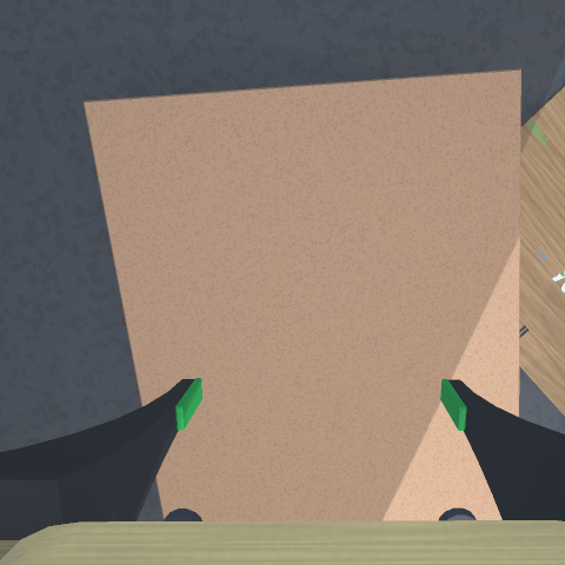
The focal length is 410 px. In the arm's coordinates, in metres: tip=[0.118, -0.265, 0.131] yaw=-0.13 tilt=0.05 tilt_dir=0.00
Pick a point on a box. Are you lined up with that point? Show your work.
Box: pixel (320, 286)
Spot straight below the gripper: (315, 315)
Offset right in the picture ≈ 0.002 m
Offset up in the picture ≈ 0.014 m
Picture right, in the arm's axes = (cos(yaw), sin(yaw)) = (cos(-0.13), sin(-0.13)) = (0.992, -0.130)
Picture up, in the arm's axes = (-sin(yaw), cos(yaw)) = (0.130, 0.992)
Move = offset right * picture right + offset up * picture up = 0.002 * (0.992, -0.130) + 0.014 * (0.130, 0.992) = (0.004, 0.014) m
New position = tip + move = (0.118, -0.265) + (0.004, 0.014) = (0.122, -0.251) m
Distance to move = sqrt(0.004^2 + 0.014^2) = 0.015 m
Lined up (within 0.02 m)? 0.015 < 0.02, so yes
